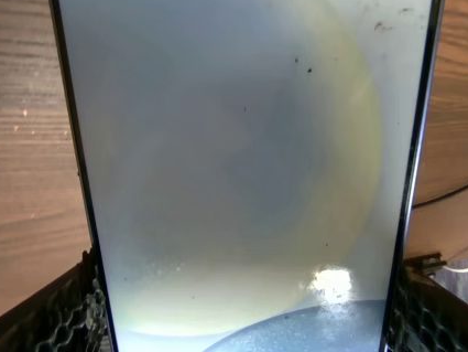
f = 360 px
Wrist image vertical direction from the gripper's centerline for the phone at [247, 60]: up
